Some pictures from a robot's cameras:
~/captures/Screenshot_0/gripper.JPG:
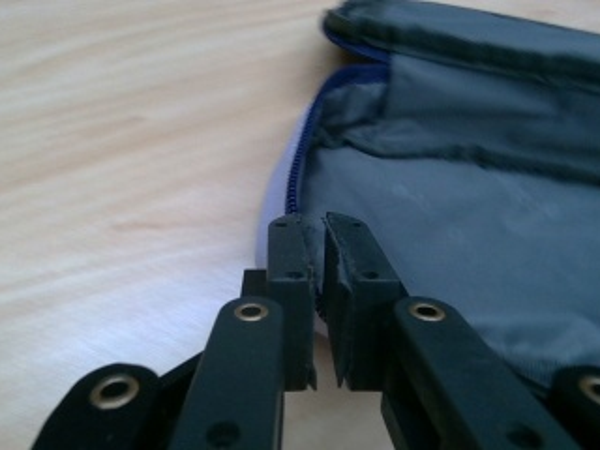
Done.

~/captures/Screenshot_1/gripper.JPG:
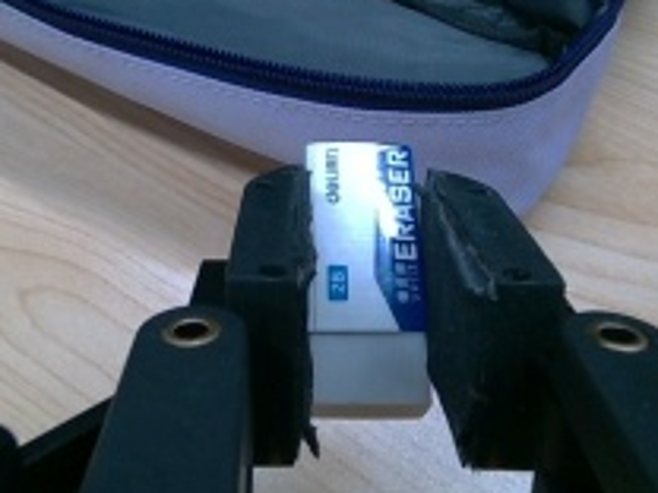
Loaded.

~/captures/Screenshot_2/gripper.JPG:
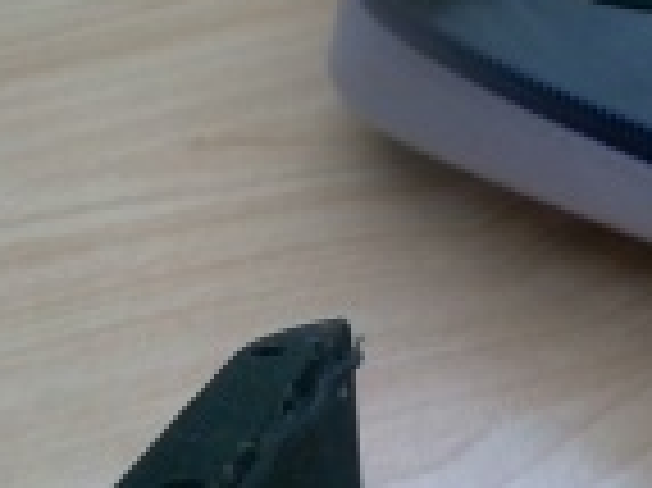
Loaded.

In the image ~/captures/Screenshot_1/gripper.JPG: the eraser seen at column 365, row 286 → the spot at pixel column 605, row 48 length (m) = 0.12
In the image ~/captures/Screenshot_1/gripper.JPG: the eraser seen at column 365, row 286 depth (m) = 0.10
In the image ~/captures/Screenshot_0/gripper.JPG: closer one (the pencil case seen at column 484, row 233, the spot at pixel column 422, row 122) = pencil case seen at column 484, row 233
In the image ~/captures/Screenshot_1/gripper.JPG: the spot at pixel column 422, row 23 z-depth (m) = 0.22
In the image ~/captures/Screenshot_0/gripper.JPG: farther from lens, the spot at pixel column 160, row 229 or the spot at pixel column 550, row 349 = spot at pixel column 160, row 229
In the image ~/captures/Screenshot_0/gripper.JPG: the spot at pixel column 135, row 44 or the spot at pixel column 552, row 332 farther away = spot at pixel column 135, row 44
